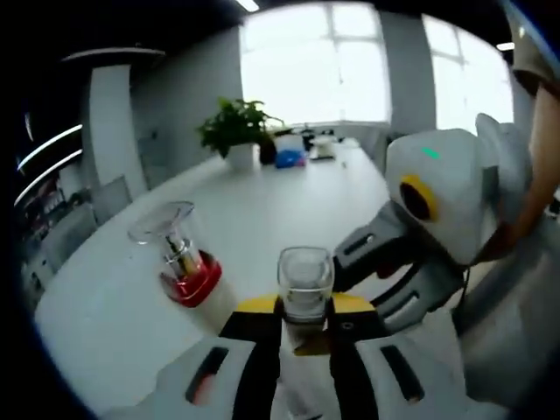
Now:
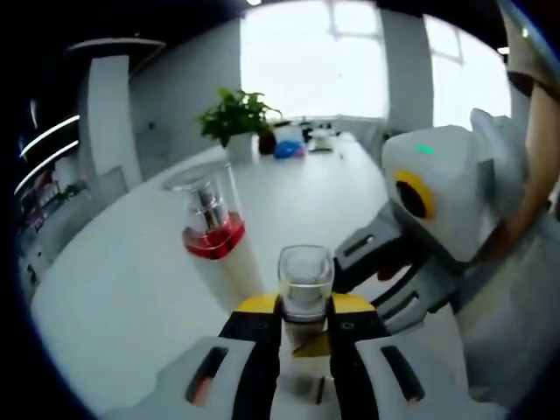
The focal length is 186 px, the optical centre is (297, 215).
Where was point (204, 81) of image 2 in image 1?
[205, 90]
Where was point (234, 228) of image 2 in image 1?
[211, 269]
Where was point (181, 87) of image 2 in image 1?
[182, 96]
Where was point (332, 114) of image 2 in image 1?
[335, 119]
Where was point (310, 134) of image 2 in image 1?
[311, 141]
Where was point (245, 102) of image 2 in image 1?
[244, 111]
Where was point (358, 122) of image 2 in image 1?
[361, 127]
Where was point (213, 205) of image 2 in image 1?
[182, 250]
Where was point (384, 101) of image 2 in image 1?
[386, 104]
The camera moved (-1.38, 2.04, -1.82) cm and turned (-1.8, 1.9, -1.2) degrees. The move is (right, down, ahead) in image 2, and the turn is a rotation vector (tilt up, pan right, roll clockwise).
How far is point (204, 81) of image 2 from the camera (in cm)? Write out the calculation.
Same point in image 1: (205, 90)
Lens distortion: too large to triangulate
Estimated depth ≈ 170.2 cm
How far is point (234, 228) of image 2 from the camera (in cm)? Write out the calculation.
Same point in image 1: (211, 269)
Lens distortion: too large to triangulate
Estimated depth ≈ 11.3 cm
